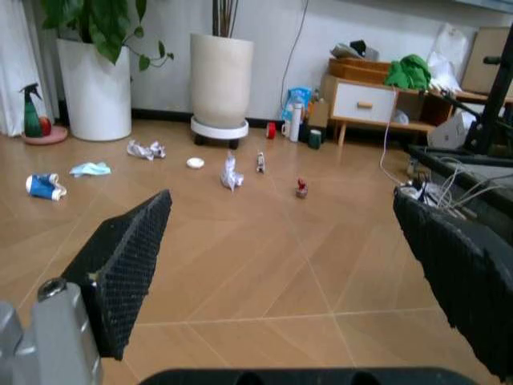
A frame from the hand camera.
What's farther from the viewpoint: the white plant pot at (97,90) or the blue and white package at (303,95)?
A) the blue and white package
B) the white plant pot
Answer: A) the blue and white package
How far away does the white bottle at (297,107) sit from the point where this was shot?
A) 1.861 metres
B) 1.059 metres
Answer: A) 1.861 metres
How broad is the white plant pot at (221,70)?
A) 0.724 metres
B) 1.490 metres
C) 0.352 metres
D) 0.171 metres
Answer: C) 0.352 metres
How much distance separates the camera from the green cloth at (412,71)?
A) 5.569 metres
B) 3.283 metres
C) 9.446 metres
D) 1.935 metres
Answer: D) 1.935 metres
